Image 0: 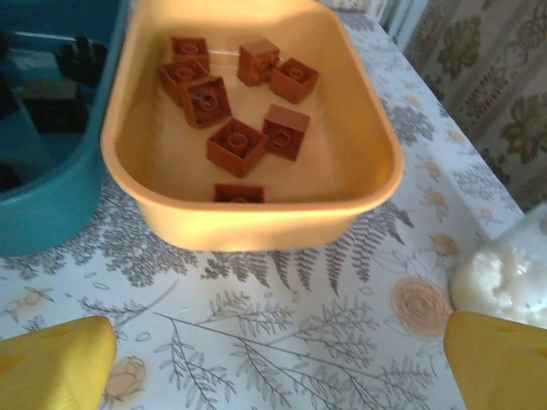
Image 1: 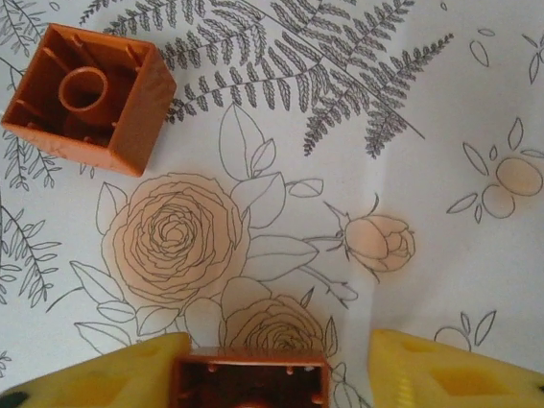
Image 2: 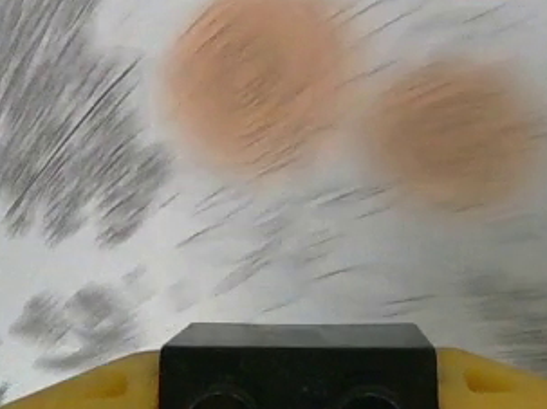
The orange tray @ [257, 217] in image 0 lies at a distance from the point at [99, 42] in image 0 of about 26 centimetres.
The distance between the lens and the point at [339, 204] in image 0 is 16 centimetres.
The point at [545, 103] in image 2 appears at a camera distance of 12 centimetres.
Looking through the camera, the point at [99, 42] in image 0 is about 30 centimetres away.
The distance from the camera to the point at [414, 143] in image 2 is 13 centimetres.
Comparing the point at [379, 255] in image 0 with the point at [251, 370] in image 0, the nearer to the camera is the point at [251, 370] in image 0.
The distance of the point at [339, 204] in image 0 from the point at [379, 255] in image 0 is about 8 centimetres.
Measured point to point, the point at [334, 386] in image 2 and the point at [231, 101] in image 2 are 8 centimetres apart.
